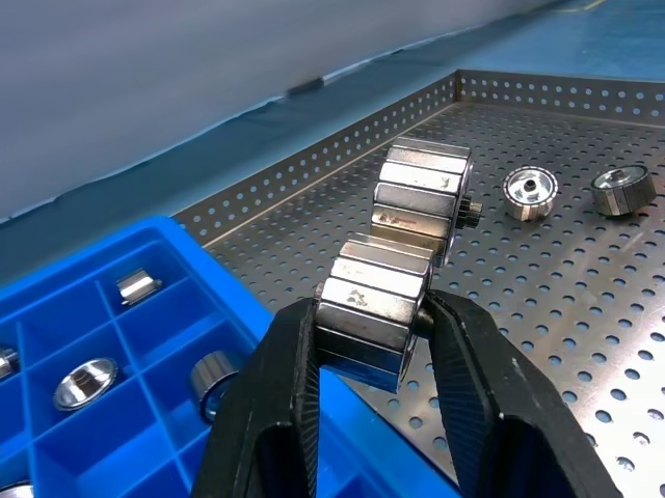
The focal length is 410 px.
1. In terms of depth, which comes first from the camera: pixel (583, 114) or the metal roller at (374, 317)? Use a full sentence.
For pixel (583, 114) versus the metal roller at (374, 317), closer to the camera is the metal roller at (374, 317).
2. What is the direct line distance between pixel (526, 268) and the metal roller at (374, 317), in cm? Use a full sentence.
Measured in 3D, the distance from pixel (526, 268) to the metal roller at (374, 317) is 23.3 cm.
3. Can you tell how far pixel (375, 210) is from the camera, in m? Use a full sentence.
The z-distance from the camera to pixel (375, 210) is 0.111 m.
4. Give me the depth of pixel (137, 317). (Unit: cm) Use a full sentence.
The z-distance from the camera to pixel (137, 317) is 25.6 cm.
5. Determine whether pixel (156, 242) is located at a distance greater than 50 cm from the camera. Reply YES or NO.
NO.
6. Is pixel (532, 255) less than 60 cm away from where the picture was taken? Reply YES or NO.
YES.
